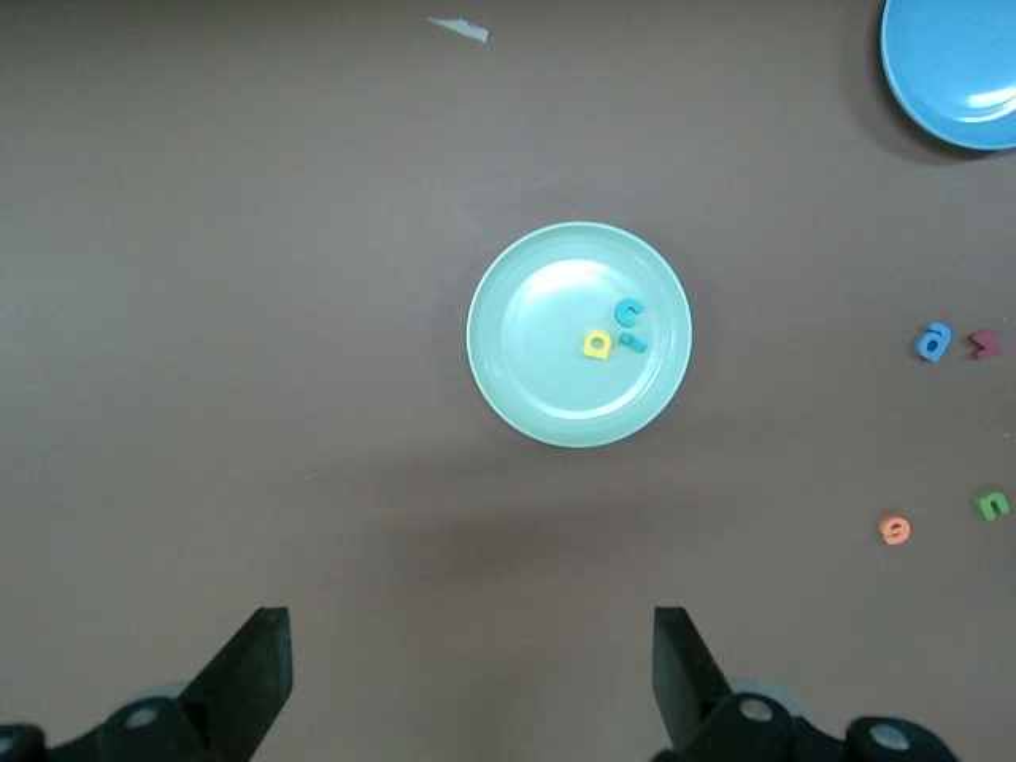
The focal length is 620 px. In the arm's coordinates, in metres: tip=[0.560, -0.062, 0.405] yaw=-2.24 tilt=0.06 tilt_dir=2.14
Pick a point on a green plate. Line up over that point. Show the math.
Green plate: pixel (534, 292)
Spot straight below the gripper: (510, 394)
Error right in the picture: about 0.023 m
Error up in the picture: about 0.090 m
Picture right, in the arm's axes = (cos(yaw), sin(yaw)) = (cos(-2.24), sin(-2.24)) = (-0.620, -0.784)
Picture up, in the arm's axes = (-sin(yaw), cos(yaw)) = (0.784, -0.620)
Move = error right * picture right + error up * picture up = 0.023 * (-0.620, -0.784) + 0.090 * (0.784, -0.620) = (0.056, -0.074) m
Goal = tip + move = (0.560, -0.062) + (0.056, -0.074) = (0.616, -0.136) m
Distance to move = sqrt(0.056^2 + (-0.074)^2) = 0.093 m
Lined up before the move (within 0.02 m)? 0.093 >= 0.02, so no
